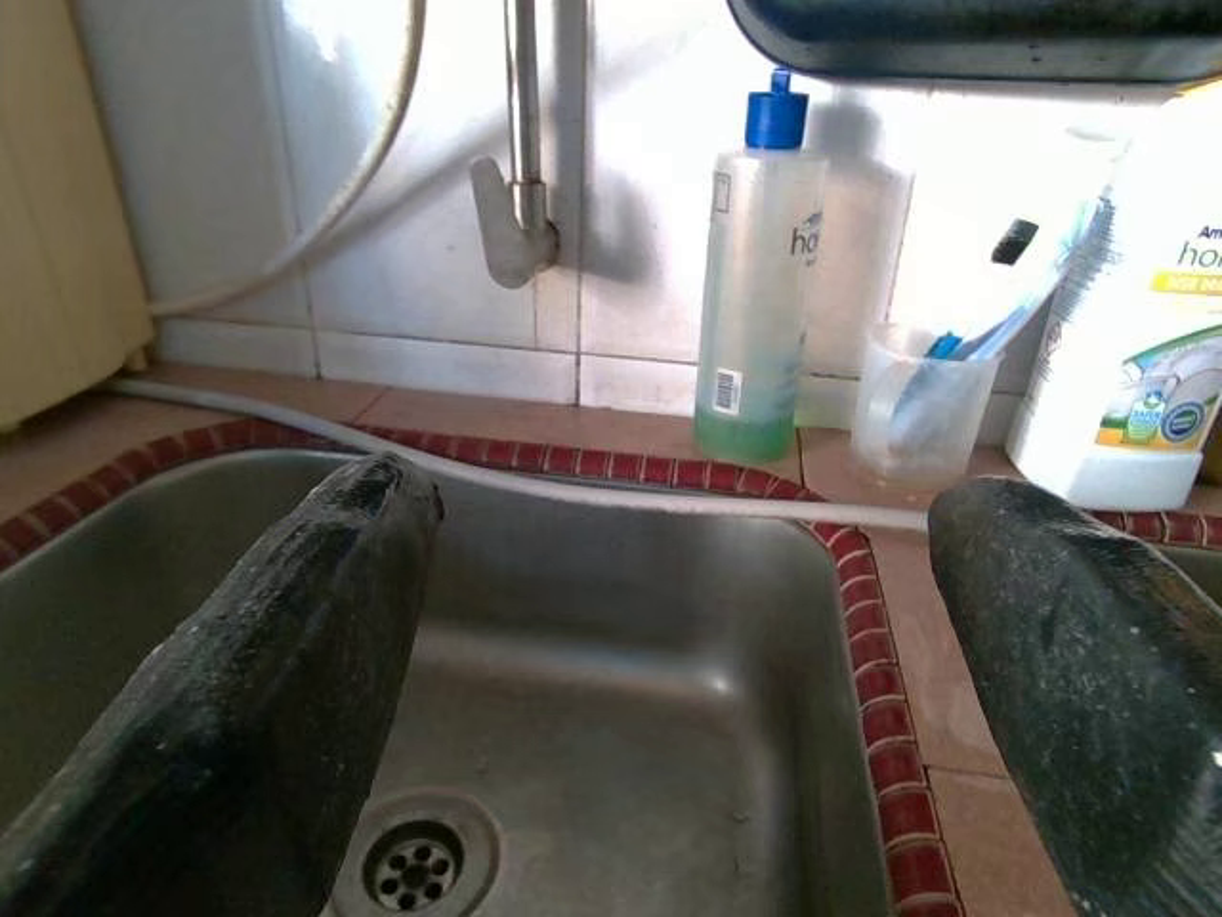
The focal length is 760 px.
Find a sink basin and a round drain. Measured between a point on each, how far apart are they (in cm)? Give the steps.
Sink basin: pixel (625, 736), depth ≈ 47.1 cm
Round drain: pixel (413, 864), depth ≈ 40.9 cm
Gap in the image plane ≈ 12.5 cm
Depth gap = 47.1 - 40.9 = 6.2 cm
Straight-line distance = sqrt(gap in the image plane^2 + depth gap^2) = sqrt(12.5^2 + 6.2^2) = 14.0 cm
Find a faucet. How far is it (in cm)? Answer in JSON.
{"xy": [520, 237], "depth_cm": 42.2}
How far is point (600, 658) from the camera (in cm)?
49.7
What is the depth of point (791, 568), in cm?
41.4
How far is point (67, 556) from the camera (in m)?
0.396
